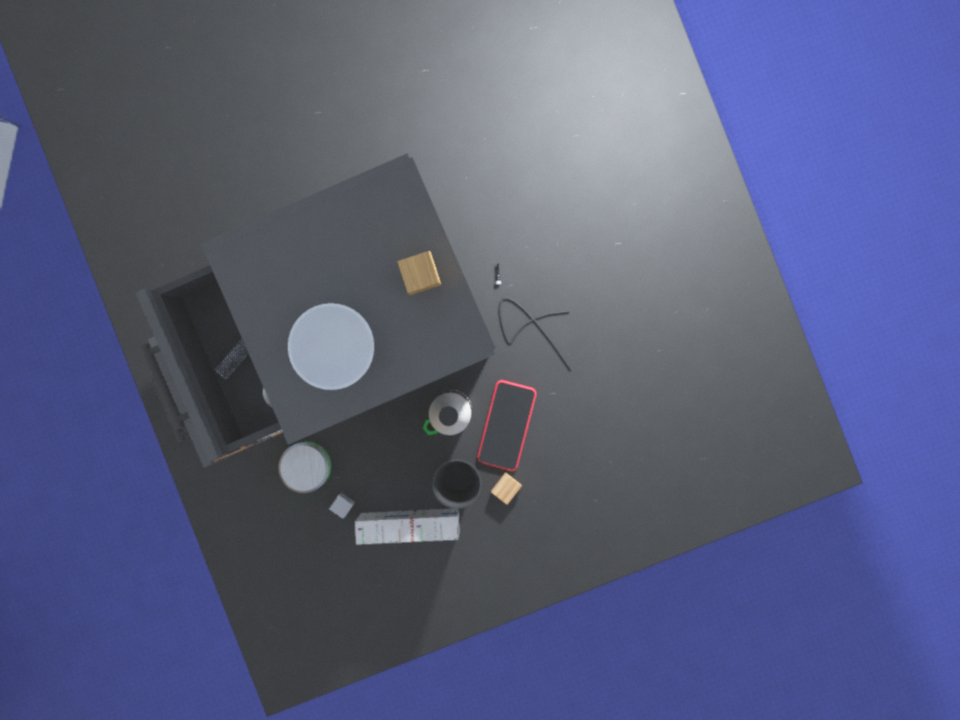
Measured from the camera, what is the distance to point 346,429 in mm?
1661

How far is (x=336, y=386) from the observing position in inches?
40.76

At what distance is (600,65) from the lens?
1.659m

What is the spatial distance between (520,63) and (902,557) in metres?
1.712

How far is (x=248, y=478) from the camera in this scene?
1662 millimetres

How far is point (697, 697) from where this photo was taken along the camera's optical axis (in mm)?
2535

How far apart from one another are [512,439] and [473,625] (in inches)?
13.01

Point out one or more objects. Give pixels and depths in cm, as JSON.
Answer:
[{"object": "phone", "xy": [506, 425], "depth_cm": 165.3}]

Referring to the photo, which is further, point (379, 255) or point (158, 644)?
point (158, 644)

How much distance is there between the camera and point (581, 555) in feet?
5.452

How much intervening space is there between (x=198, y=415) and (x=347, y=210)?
285mm

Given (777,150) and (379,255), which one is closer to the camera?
(379,255)

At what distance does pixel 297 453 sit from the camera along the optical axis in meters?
1.626

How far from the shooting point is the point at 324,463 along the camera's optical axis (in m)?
1.626

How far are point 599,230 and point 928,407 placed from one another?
4.450ft

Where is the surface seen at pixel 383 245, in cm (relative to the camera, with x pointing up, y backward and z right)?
(12.7, -106.4, -10.7)

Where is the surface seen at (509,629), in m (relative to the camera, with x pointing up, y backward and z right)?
(-0.713, -2.535, 0.078)

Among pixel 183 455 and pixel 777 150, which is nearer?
pixel 183 455
